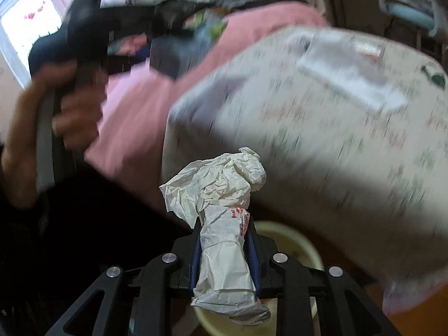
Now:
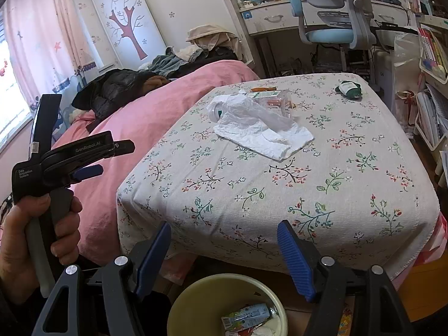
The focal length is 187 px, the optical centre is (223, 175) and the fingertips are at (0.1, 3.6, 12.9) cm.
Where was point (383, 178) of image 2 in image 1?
out of view
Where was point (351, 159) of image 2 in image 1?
[440, 144]
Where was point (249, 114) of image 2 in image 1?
[344, 55]
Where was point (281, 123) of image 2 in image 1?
[376, 76]
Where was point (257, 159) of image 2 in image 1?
[350, 107]
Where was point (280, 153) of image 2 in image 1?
[376, 107]
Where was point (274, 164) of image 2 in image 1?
[370, 119]
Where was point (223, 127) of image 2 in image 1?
[310, 62]
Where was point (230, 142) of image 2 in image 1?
[317, 81]
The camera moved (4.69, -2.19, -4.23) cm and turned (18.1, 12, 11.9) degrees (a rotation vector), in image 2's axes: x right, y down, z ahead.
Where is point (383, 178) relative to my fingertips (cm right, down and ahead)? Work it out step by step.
In image 1: out of view, so can't triangulate
Estimated depth: about 15.0 cm
Right of the camera: about 17.8 cm
Down from the camera: about 0.3 cm
From the fingertips = (right, down, depth) - fingertips = (17.8, 0.3, 15.0) - (0.1, 3.6, 12.9) = (17.7, -3.3, 2.1) cm
Between the fingers? no
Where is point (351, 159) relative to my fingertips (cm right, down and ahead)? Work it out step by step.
In image 1: (440, 144)
Lens distortion: too large to triangulate
Estimated depth: about 19.2 cm
Right of the camera: about 15.9 cm
Down from the camera: about -2.0 cm
From the fingertips = (right, down, depth) - fingertips = (15.9, -2.0, 19.2) - (0.1, 3.6, 12.9) = (15.8, -5.6, 6.3) cm
Between the fingers? no
